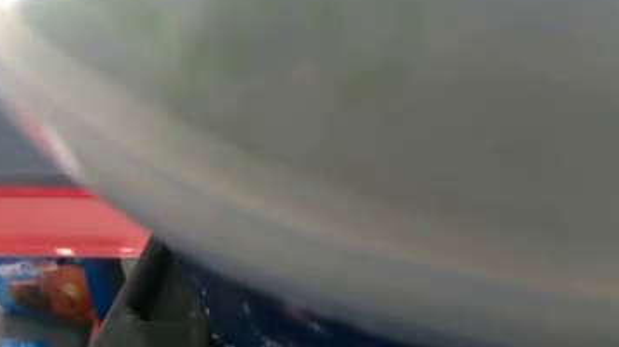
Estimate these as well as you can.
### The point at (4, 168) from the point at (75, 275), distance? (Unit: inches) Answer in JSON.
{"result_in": 14}

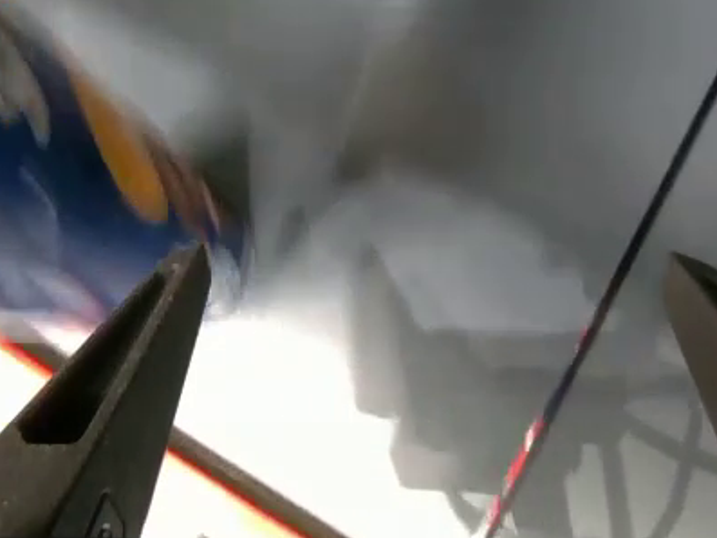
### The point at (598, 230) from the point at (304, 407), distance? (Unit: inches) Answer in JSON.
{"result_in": 5}

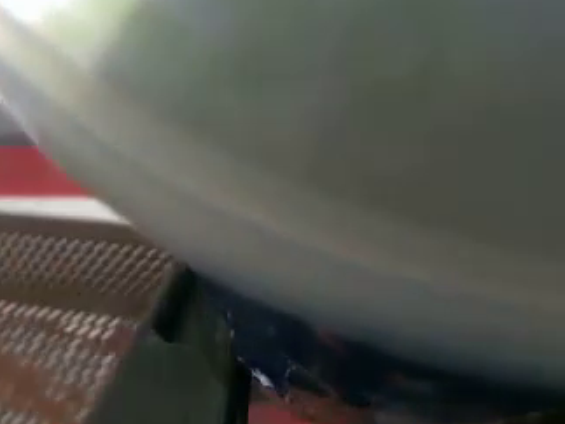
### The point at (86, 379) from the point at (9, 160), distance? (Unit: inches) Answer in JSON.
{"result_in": 7}

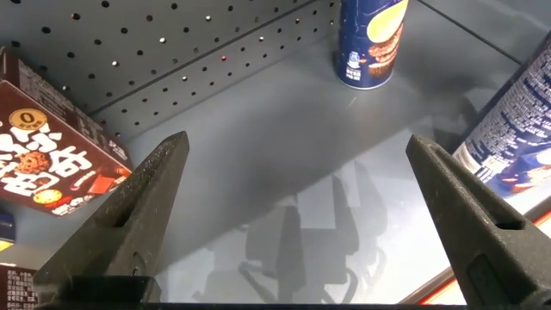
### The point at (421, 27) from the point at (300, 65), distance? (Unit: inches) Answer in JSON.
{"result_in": 6}

